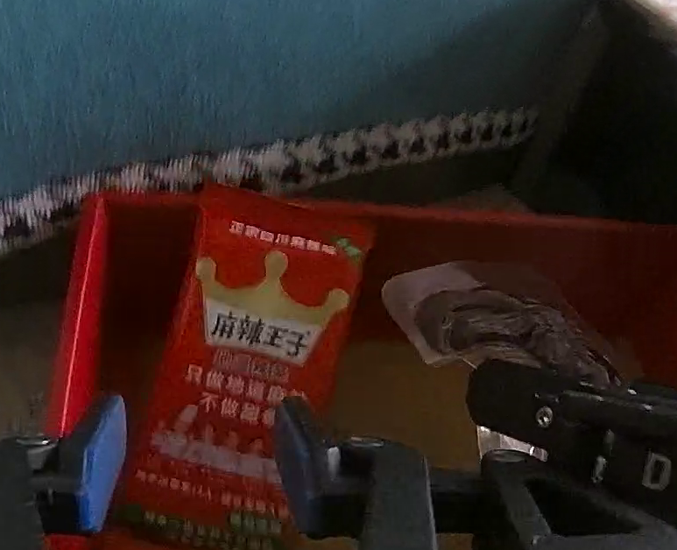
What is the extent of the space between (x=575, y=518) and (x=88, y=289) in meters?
0.159

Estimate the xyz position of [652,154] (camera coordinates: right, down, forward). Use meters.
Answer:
(0.168, -0.060, 0.313)

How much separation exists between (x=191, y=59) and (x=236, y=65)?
17 millimetres

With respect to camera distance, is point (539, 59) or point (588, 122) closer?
point (539, 59)

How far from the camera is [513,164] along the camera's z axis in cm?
37.5

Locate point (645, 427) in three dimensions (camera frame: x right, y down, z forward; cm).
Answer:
(5.6, 2.7, 10.6)

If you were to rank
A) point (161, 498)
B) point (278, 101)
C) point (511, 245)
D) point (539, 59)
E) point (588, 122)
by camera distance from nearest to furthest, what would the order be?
point (161, 498) < point (278, 101) < point (511, 245) < point (539, 59) < point (588, 122)

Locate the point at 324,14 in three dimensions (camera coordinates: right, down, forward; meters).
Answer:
(-0.002, -0.095, 0.227)

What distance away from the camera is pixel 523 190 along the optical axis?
1.283ft

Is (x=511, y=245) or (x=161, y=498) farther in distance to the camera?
(x=511, y=245)

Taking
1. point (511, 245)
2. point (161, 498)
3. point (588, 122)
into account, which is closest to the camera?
point (161, 498)

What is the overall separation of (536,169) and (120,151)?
0.855 ft

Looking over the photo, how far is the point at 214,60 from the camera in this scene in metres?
0.211

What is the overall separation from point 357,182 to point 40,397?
161 mm

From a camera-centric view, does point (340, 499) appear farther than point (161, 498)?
No

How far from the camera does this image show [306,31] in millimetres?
226

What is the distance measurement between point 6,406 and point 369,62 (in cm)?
19.5

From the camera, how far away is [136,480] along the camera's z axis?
20.3cm

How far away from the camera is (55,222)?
0.213 meters

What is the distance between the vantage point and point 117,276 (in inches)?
9.39

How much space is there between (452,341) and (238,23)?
127 mm

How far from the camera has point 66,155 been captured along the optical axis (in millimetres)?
200

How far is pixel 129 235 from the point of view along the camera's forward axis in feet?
0.745
